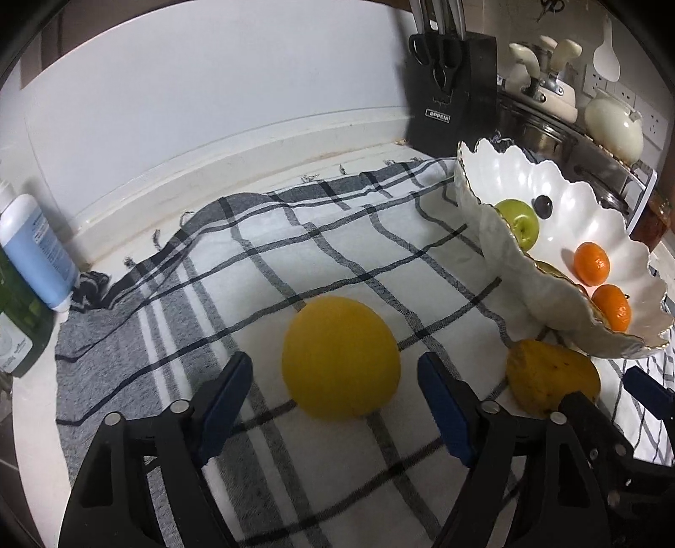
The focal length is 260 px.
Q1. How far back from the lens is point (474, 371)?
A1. 0.139m

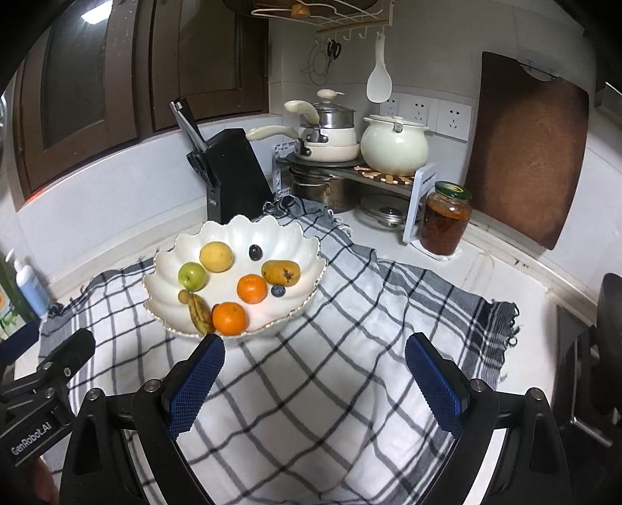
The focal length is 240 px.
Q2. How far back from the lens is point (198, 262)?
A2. 0.413m

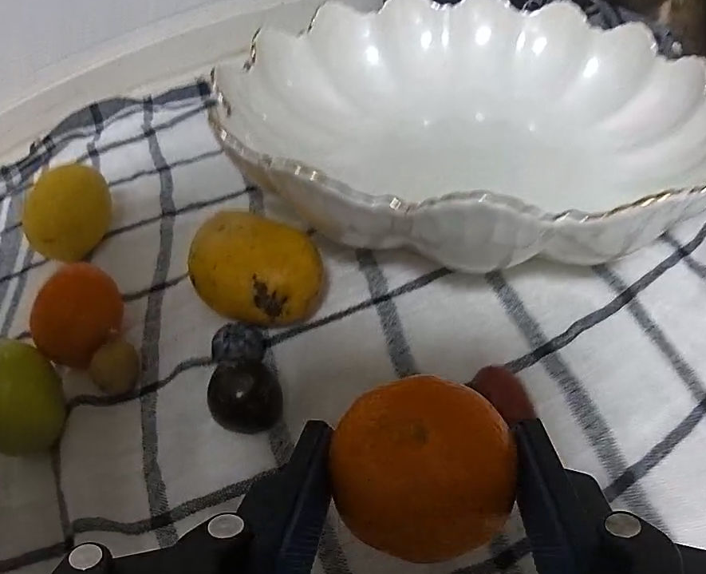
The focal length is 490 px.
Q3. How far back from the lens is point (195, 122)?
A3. 0.360m

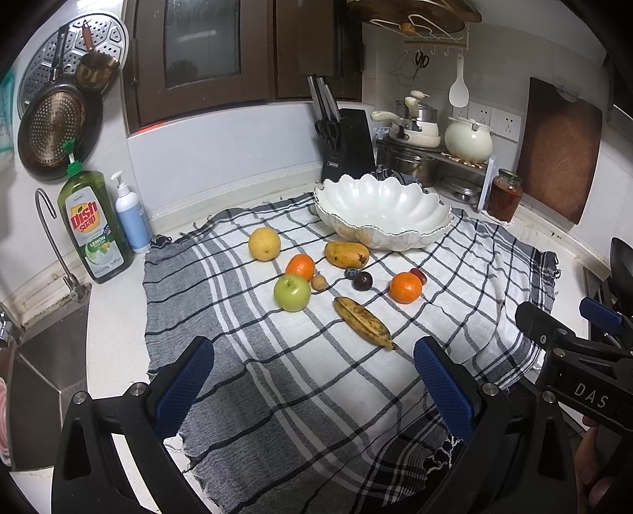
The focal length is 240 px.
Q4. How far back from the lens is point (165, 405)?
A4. 0.060m

